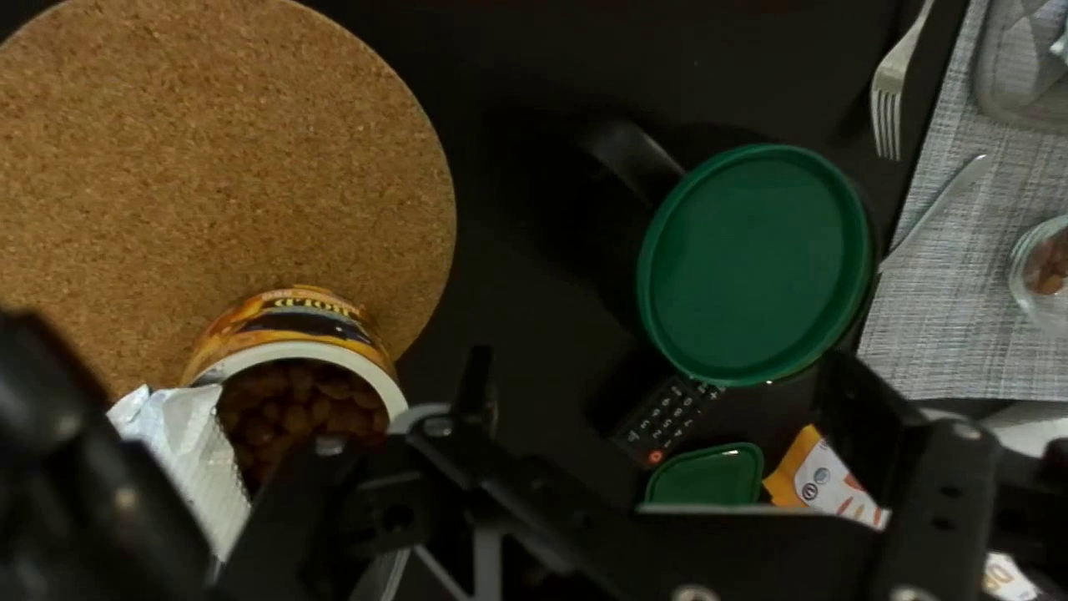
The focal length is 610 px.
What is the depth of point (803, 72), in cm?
32.6
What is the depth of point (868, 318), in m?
0.410
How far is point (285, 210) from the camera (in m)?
0.256
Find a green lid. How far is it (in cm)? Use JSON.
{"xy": [754, 260], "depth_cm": 21.9}
